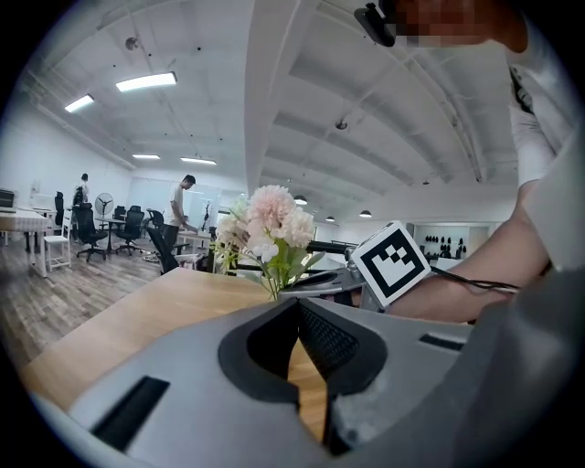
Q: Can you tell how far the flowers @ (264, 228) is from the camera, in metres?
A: Roughly 0.17 m.
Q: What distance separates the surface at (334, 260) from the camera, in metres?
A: Approximately 6.83 m.
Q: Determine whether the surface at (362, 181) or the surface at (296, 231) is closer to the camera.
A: It looks like the surface at (296, 231) is nearer.
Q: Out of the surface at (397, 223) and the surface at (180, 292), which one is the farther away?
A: The surface at (180, 292) is further.
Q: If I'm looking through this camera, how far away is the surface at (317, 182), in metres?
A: Approximately 5.48 m.
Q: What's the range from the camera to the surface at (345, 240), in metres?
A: I'd estimate 6.28 m.
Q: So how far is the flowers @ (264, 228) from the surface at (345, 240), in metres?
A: It comes to 6.60 m.
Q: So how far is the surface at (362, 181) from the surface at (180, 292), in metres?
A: My estimate is 6.07 m.
